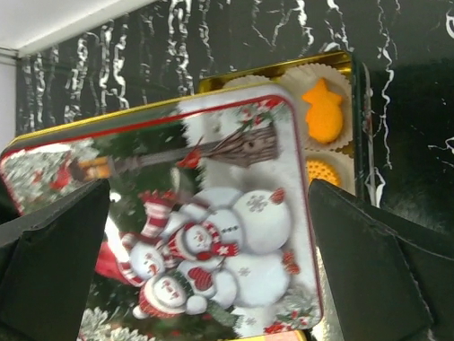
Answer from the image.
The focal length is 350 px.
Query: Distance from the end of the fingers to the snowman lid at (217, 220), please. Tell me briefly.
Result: The straight-line distance between the gripper tips and the snowman lid at (217, 220) is 58 mm.
